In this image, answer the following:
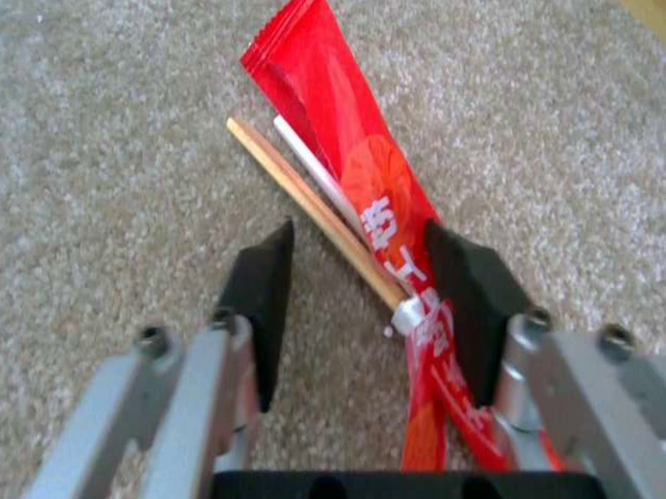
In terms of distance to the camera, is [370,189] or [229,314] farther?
[370,189]

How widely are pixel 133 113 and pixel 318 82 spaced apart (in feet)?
0.276

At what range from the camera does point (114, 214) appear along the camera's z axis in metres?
0.134

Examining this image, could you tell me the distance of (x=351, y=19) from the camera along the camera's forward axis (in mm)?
191

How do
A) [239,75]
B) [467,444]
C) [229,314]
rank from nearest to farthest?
[229,314]
[467,444]
[239,75]

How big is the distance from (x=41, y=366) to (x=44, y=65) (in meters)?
0.106

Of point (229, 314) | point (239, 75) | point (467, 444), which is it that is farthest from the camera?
point (239, 75)

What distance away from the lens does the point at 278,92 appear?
15.4 cm

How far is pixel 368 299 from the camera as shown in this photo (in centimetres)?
13.6

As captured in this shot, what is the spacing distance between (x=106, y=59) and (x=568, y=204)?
228 mm

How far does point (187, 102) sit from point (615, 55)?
0.254 m

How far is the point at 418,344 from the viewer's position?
117 millimetres

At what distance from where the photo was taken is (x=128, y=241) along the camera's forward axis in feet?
0.430

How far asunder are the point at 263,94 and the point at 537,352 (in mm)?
141

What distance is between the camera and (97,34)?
0.164m

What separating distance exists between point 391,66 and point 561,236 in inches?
4.14

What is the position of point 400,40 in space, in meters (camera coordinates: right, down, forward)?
(0.038, -0.088, 0.190)

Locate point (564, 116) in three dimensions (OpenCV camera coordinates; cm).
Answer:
(12.8, -5.5, 18.7)

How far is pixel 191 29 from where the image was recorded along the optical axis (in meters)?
0.173

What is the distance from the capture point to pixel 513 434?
0.273ft

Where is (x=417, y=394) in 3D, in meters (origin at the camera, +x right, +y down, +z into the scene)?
(0.028, 0.036, 0.113)

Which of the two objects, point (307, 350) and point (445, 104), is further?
point (445, 104)

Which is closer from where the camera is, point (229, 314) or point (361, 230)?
point (229, 314)
